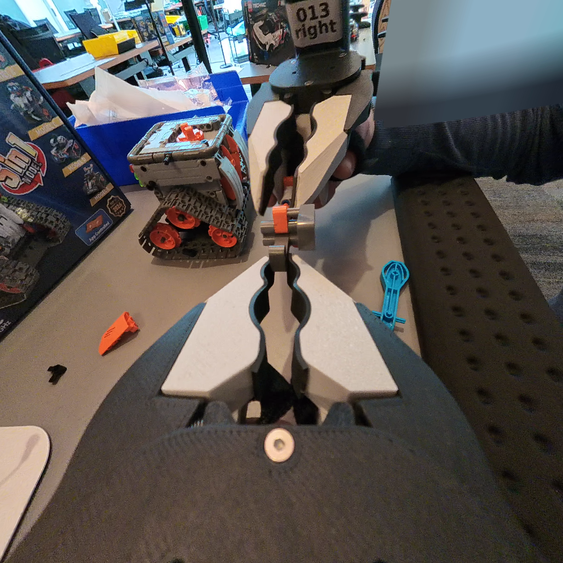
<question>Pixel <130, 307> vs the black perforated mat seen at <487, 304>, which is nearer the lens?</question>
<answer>black perforated mat seen at <487, 304></answer>
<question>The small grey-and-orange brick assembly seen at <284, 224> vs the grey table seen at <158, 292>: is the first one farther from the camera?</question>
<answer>no</answer>
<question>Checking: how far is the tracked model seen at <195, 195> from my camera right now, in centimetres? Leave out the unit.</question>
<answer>26.1</answer>
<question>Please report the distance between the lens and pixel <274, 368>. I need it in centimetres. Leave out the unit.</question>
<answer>19.9</answer>
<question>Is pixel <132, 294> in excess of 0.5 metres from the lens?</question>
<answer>no</answer>
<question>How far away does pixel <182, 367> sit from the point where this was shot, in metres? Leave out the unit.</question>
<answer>0.069</answer>
